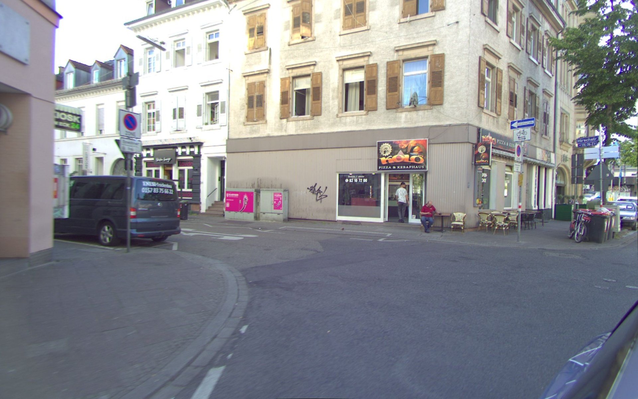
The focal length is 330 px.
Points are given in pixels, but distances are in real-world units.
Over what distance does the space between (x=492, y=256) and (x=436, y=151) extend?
21.4ft

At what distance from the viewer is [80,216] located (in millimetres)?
9257

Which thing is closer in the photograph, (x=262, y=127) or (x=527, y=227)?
(x=527, y=227)

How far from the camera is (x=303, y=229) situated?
14056 millimetres

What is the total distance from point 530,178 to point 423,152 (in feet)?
31.4

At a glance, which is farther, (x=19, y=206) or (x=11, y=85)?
(x=19, y=206)

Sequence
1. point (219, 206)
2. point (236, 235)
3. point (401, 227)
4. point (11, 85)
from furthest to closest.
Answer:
point (219, 206) > point (401, 227) > point (236, 235) > point (11, 85)

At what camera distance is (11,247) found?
569cm

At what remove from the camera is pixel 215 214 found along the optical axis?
63.2 feet

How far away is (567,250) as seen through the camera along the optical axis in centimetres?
957

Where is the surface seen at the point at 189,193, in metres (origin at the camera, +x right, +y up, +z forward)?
(-7.90, 0.12, 20.77)

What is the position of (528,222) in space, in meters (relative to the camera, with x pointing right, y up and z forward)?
(11.20, -1.38, 17.27)

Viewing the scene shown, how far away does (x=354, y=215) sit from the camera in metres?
15.6

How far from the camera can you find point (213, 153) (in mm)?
19711

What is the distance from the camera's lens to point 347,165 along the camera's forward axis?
15.7 meters

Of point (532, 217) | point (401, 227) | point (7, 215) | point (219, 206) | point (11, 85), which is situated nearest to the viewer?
point (11, 85)

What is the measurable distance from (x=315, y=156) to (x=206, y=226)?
6.06m

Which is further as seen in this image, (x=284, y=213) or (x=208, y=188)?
(x=208, y=188)

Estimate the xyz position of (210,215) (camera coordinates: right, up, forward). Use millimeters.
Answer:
(-6064, -1097, 19278)

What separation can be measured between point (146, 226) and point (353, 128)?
32.7 ft

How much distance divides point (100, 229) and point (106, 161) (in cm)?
1834

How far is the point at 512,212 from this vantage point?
13.7m

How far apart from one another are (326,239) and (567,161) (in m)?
21.9
